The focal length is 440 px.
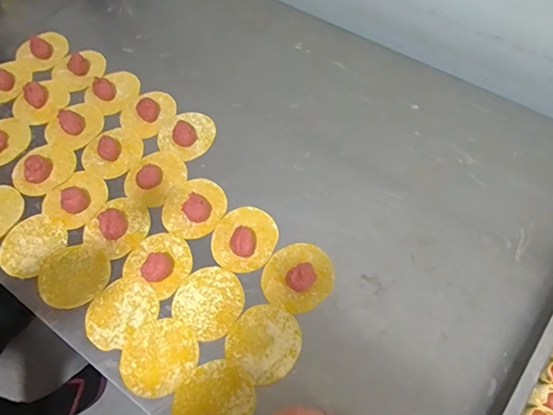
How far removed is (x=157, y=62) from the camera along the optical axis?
702mm

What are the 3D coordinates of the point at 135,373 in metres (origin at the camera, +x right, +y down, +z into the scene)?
(-0.156, 0.183, 0.485)

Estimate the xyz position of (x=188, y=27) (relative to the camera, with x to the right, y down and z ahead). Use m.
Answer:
(-0.144, -0.296, 0.724)

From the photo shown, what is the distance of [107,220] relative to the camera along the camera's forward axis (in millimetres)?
554

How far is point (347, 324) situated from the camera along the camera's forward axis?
49.7cm

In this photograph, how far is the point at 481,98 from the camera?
639mm

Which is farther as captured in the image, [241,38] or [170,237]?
[241,38]

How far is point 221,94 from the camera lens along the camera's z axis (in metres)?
0.671

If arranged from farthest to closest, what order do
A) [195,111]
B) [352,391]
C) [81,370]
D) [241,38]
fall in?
1. [81,370]
2. [241,38]
3. [195,111]
4. [352,391]

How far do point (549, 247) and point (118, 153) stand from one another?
57.3 centimetres

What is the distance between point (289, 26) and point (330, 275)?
0.428 m

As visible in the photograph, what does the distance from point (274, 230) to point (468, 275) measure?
0.773ft

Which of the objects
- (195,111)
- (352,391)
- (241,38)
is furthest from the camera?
(241,38)

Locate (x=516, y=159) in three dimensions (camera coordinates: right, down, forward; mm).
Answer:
(320, -64, 588)

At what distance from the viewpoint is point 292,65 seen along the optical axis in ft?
2.266

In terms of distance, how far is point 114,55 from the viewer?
2.382ft

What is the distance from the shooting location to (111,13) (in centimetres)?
74.8

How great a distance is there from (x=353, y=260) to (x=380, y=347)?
104 millimetres

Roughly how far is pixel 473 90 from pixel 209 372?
534 millimetres

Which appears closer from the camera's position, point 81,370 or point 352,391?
point 352,391

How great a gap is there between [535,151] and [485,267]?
193 millimetres

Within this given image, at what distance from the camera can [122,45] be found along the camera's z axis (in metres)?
0.728
